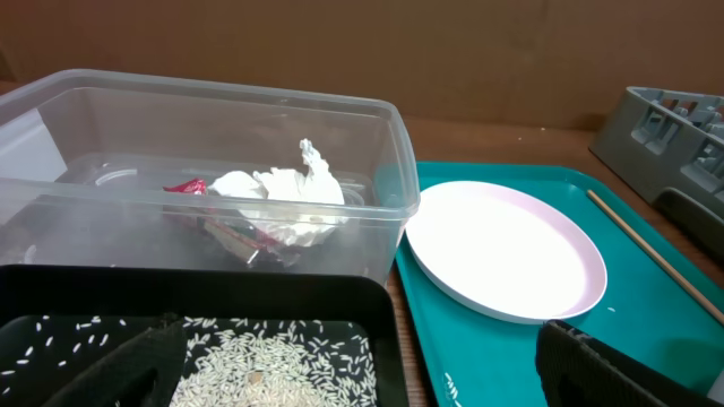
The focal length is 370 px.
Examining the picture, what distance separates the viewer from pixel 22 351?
22.9 centimetres

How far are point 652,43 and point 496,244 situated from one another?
19.04 inches

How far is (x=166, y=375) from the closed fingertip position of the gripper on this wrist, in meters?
0.047

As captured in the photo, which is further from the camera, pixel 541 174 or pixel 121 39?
pixel 121 39

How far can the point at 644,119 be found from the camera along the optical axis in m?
0.509

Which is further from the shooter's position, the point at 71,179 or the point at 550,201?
the point at 550,201

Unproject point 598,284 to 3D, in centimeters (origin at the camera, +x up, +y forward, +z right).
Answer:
(-7.0, 31.9, 20.7)

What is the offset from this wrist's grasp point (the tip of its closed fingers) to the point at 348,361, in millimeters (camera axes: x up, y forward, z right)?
(-74, 157, -9)

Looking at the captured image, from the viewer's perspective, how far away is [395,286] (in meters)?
0.311

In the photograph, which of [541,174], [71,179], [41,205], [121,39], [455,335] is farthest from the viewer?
[121,39]

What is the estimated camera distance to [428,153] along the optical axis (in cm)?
51.7

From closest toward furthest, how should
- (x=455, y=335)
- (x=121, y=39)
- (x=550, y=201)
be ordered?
1. (x=455, y=335)
2. (x=550, y=201)
3. (x=121, y=39)

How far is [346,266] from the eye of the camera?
0.261 m

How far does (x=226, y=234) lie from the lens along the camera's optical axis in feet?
0.778

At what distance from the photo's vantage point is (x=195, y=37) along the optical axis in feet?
1.735

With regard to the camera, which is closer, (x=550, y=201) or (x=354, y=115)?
(x=354, y=115)

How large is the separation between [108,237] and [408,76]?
0.474 meters

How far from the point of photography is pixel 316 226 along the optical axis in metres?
0.234

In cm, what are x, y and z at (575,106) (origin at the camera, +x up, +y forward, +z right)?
(16.9, 62.9, 36.6)

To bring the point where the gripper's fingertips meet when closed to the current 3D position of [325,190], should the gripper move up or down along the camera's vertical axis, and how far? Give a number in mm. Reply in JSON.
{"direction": "up", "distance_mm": 47}

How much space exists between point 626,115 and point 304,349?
56.2 centimetres

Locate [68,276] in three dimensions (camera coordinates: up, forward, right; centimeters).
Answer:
(-4.7, 23.6, -19.2)

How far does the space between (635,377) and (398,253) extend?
0.265 m

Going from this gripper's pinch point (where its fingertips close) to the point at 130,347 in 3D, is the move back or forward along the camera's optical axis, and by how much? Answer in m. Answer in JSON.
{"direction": "back", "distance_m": 0.022}

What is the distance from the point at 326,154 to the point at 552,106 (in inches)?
17.65

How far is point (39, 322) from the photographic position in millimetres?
245

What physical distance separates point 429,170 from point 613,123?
326mm
